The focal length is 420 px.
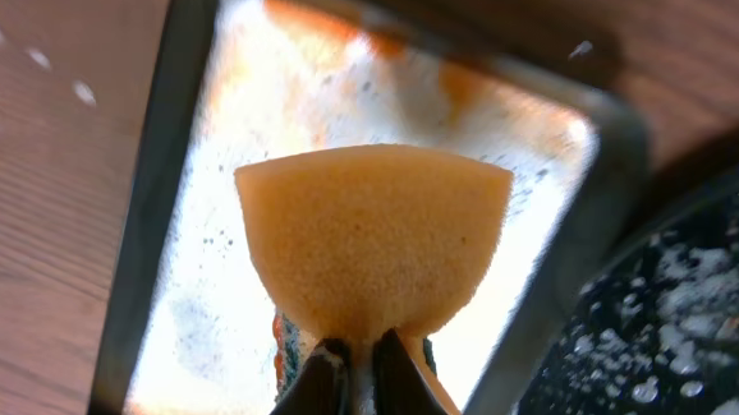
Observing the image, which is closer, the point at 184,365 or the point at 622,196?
the point at 622,196

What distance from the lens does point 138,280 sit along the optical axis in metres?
0.206

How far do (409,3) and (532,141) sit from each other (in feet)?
0.266

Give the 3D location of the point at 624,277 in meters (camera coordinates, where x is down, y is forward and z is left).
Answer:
(0.033, 0.199, -0.121)

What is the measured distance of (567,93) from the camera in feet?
0.573

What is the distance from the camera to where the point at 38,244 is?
0.230 meters

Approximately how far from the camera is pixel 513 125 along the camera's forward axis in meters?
0.183

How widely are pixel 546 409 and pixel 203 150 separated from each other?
221mm

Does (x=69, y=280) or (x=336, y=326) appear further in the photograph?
(x=69, y=280)

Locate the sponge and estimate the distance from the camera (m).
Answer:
(376, 238), 0.091 m

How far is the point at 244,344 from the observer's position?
0.733 ft

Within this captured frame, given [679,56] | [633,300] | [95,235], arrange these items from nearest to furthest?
[679,56], [633,300], [95,235]

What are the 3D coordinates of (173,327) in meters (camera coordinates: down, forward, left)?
(0.066, 0.224, 0.107)

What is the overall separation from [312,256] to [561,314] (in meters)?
0.154

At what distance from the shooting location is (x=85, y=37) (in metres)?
0.196

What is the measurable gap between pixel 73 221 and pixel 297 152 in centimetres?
13.8

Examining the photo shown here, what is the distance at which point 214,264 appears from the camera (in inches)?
8.37

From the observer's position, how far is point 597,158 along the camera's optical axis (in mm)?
182
